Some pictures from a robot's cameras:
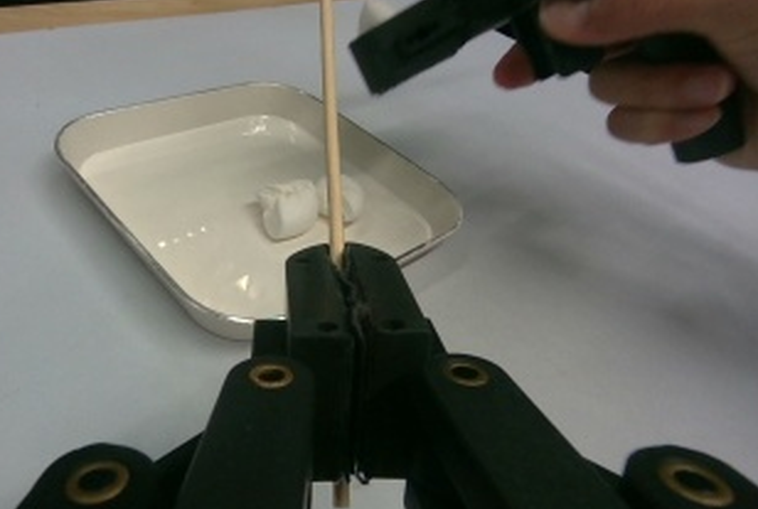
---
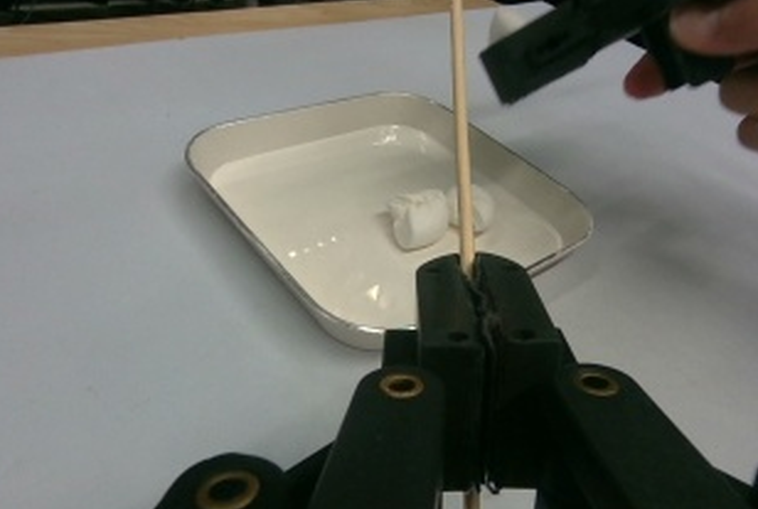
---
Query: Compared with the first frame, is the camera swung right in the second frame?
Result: No.
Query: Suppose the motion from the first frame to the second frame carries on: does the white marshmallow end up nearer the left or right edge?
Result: Right.
